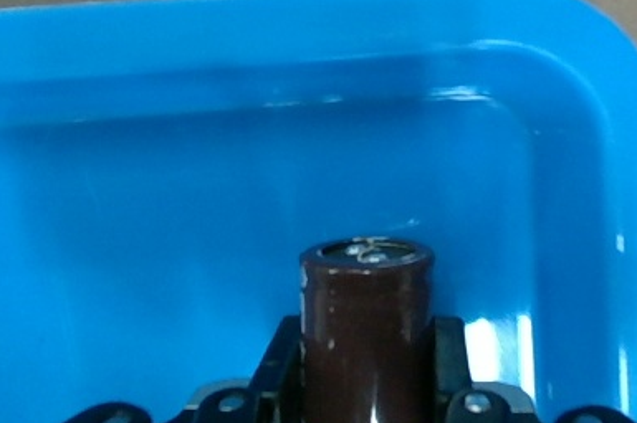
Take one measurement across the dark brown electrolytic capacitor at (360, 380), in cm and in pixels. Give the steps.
True span ≈ 2.6 cm
Edges: (303, 380), (429, 380)
Span in pixels = 429 - 303 = 126 px
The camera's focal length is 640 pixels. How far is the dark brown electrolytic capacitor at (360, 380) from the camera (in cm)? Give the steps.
Depth = focal length × true span / span in pixels = 640 × 2.6 / 126 = 13.2 cm
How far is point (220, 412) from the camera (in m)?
0.12
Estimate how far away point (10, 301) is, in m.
0.16
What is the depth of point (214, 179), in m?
0.16
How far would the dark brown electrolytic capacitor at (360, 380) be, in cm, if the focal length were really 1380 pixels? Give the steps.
Depth = focal length × true span / span in pixels = 1380 × 2.6 / 126 = 28.5 cm
